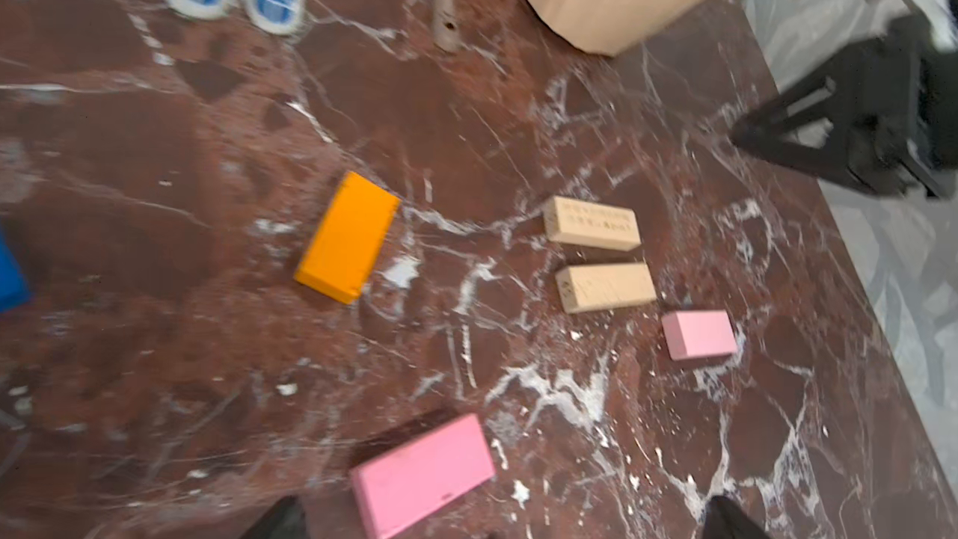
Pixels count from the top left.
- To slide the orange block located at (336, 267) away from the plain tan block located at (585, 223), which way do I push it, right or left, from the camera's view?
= left
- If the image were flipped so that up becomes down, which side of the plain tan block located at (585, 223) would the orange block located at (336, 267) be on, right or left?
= left
